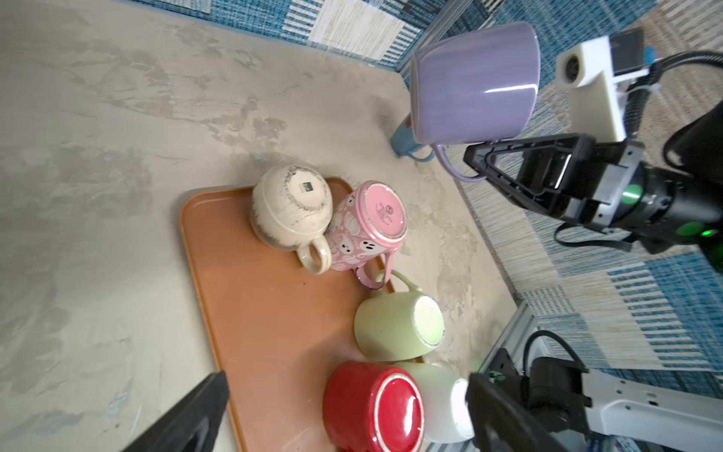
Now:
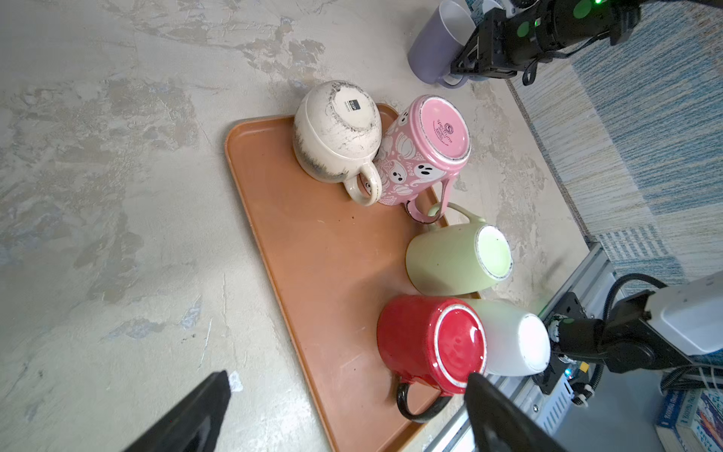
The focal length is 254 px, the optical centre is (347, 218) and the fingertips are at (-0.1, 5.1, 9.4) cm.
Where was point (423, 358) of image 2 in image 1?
[364, 432]
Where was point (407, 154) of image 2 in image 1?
[353, 231]
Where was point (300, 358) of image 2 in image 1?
[238, 442]
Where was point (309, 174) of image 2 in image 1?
[263, 242]
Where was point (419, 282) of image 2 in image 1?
[365, 347]
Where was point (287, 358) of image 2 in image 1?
[224, 443]
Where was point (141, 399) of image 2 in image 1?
out of view
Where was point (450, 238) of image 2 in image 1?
[392, 306]
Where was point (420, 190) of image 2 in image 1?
[367, 259]
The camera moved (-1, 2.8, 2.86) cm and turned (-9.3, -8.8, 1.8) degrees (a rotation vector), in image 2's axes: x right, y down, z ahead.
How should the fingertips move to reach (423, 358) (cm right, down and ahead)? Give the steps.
Same point in image 1: (364, 432)
Lens distortion: small
Without the rotation = (364, 432) rotated by (9.3, 8.8, -1.8) degrees = (405, 372)
Shift in x = 405 - 423 = -18 px
Pixels from centre = 405 - 347 = 58 px
Depth = (focal length × move right - pixels from centre × move ahead) / shift = (254 × (-1) - 58 × 2.86) / (-18) = (-254 - 165.88) / (-18) = -419.88 / (-18) = 23.3 cm
Right of the camera ≈ 7.0 cm
Down from the camera ≈ 12.1 cm
Offset = (right, down, depth) - fingertips = (7.0, 12.1, 23.3) - (-0.1, 5.1, 9.4) = (7.1, 7.0, 13.9) cm
If I closed now, would that point be between the fingertips? no
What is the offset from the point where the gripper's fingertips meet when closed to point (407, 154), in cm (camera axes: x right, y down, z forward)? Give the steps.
Same point in image 1: (353, 231)
Lens distortion: small, but non-square pixels can throw off triangulation
Estimated depth ≈ 27.0 cm
Right of the camera ≈ 6.5 cm
Down from the camera ≈ -6.3 cm
Offset = (right, down, depth) - fingertips = (6.5, -6.3, 27.0) - (-0.1, 5.1, 9.4) = (6.6, -11.4, 17.6) cm
If I closed now, would that point be between the fingertips? no
